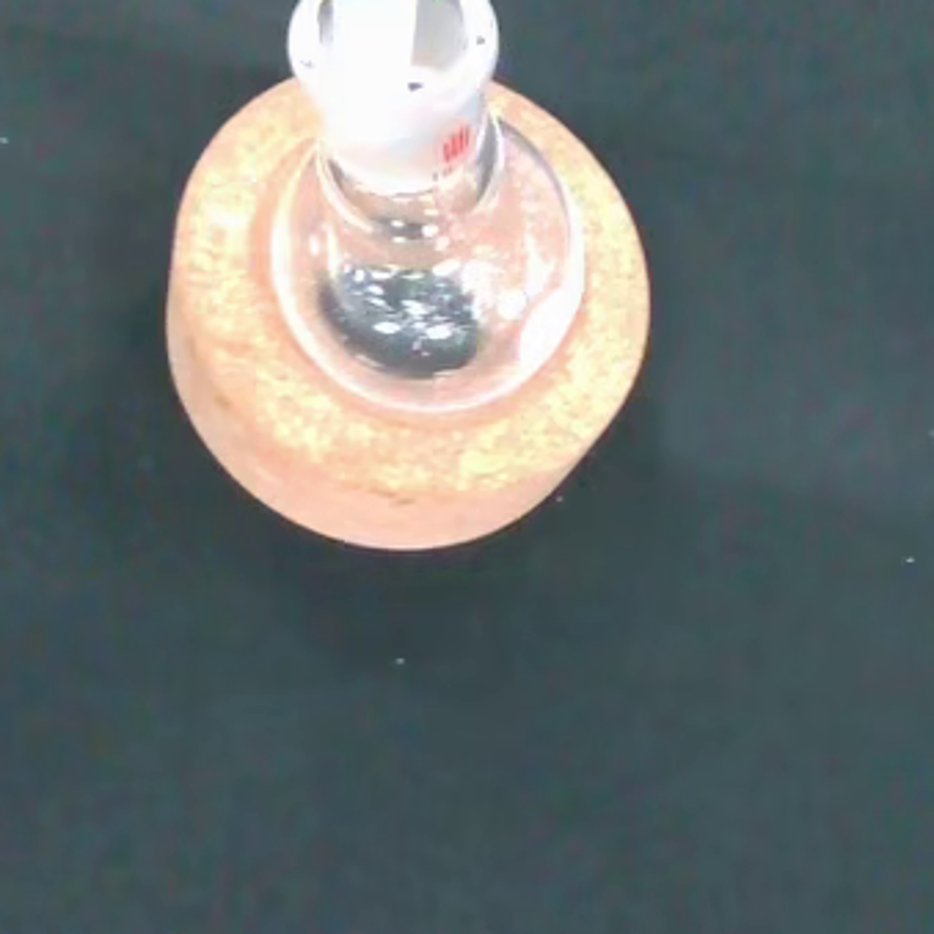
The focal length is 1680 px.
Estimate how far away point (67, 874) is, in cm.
26.0
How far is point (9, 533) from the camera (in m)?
0.27
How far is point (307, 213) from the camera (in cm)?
26.3
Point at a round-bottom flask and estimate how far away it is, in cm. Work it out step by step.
Location: (425, 232)
Opposite edges: (275, 215), (545, 164)
Size in the image = √((545 − 275)² + (215 − 164)²) = 275 px
Real size ≈ 4.4 cm
Distance from the camera = focal length × real size ÷ size in the image = 1680 × 4.4 ÷ 275 = 26.9 cm
